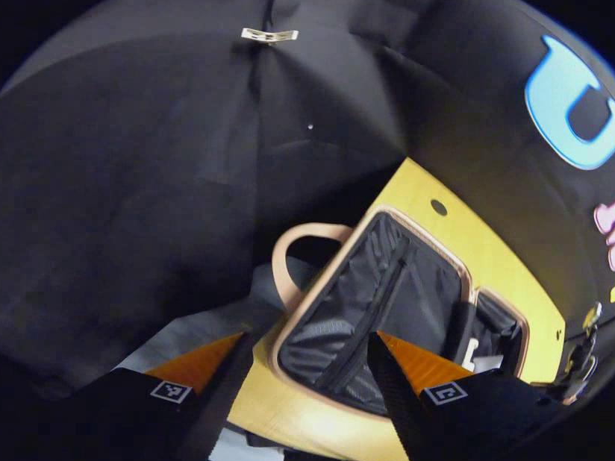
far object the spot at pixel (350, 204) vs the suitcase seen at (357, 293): the spot at pixel (350, 204)
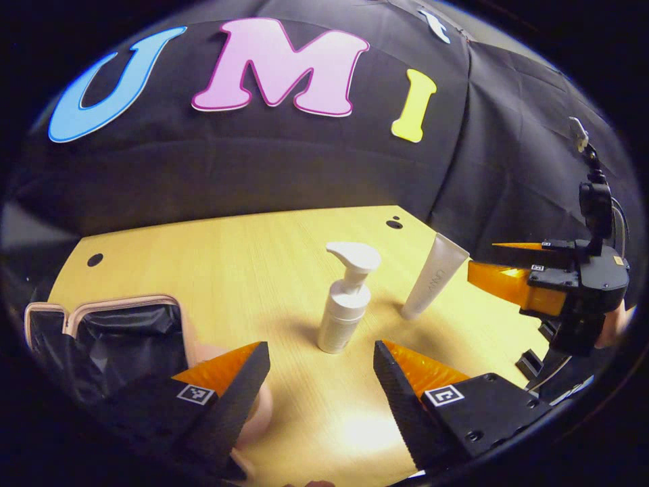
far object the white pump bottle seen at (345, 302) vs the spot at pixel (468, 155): the spot at pixel (468, 155)
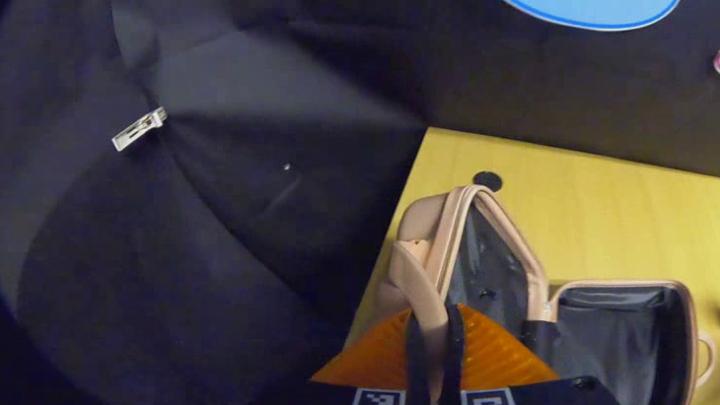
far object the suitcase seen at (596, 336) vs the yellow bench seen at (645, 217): the yellow bench
